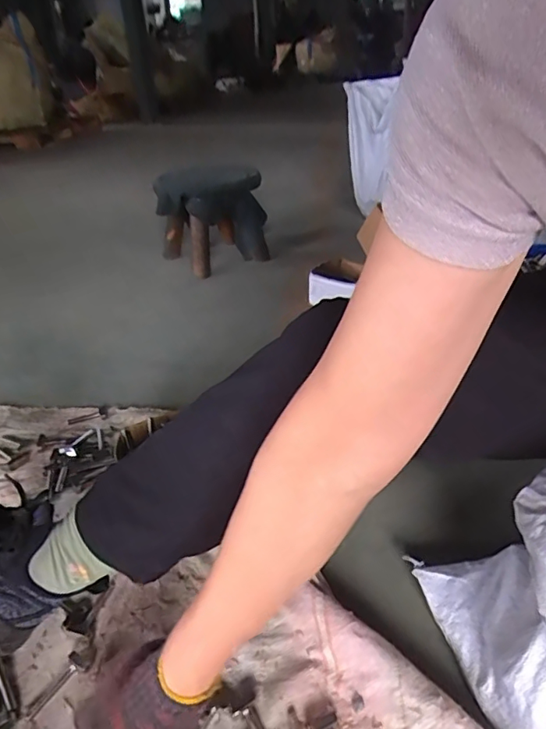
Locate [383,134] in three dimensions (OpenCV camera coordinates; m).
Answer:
(0.343, -0.713, 1.572)

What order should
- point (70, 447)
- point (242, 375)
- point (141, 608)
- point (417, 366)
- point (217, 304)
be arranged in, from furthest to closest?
point (217, 304)
point (70, 447)
point (141, 608)
point (242, 375)
point (417, 366)

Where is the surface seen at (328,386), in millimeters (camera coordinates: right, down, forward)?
(32, 13, 289)

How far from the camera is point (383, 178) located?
160.7cm

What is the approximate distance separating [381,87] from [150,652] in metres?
1.66

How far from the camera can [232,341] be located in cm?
101.6

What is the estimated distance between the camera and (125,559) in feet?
1.49

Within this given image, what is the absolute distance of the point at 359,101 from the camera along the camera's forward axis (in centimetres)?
161.6

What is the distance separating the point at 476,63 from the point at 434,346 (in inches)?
4.74

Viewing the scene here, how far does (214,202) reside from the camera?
126.5cm

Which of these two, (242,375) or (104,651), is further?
(104,651)

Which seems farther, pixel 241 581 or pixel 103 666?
pixel 103 666

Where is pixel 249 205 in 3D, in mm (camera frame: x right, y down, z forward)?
(-64, -428, 1366)

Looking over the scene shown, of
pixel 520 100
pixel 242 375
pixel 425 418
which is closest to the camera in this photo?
pixel 520 100

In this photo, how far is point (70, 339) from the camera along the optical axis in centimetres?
98.6

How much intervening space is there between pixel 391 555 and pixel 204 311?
67.8cm

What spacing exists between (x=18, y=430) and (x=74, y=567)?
1.295ft

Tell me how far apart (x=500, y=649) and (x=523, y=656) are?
33 mm

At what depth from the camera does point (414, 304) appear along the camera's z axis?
0.24 m

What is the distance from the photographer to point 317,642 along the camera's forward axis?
0.47 metres

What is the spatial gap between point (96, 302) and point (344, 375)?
95.1 centimetres

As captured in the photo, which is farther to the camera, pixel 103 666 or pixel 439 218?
pixel 103 666

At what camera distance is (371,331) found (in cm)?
25.6
